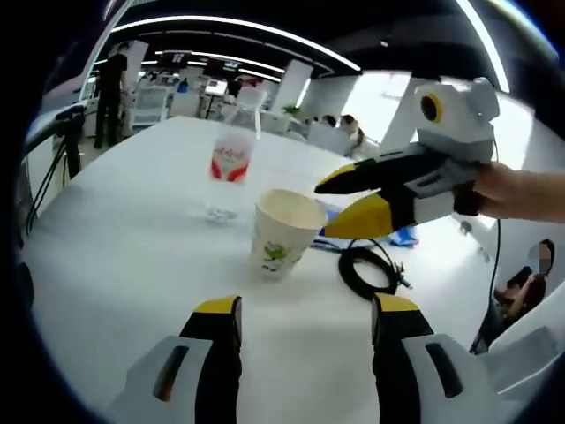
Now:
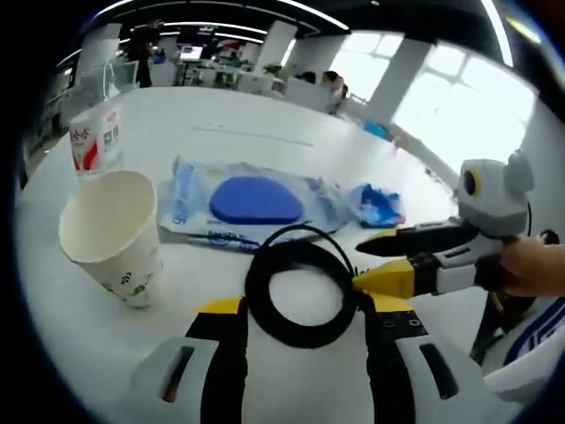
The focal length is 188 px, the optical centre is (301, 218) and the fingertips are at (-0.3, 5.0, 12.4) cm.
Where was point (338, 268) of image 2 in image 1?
[386, 266]
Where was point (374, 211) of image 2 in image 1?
[397, 235]
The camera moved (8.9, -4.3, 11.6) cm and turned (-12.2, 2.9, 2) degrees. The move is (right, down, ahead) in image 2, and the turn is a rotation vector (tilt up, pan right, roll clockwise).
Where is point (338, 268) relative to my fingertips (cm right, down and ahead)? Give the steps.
Match in image 1: (386, 266)
Lens distortion: too large to triangulate
Depth by eye: about 18.7 cm
Right of the camera: about 3.9 cm
Down from the camera: about 5.2 cm
From the fingertips = (right, down, depth) - fingertips = (3.9, 5.2, 18.7) - (-0.3, 5.0, 12.4) = (4.2, 0.2, 6.3) cm
Between the fingers? no
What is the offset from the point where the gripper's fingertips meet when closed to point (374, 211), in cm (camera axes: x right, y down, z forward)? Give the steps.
Match in image 1: (397, 235)
Lens distortion: too large to triangulate
Depth by eye: about 31.0 cm
Right of the camera: about 12.8 cm
Down from the camera: about -1.1 cm
From the fingertips = (right, down, depth) - fingertips = (12.8, -1.1, 31.0) - (-0.3, 5.0, 12.4) = (13.1, -6.1, 18.6) cm
Between the fingers? no
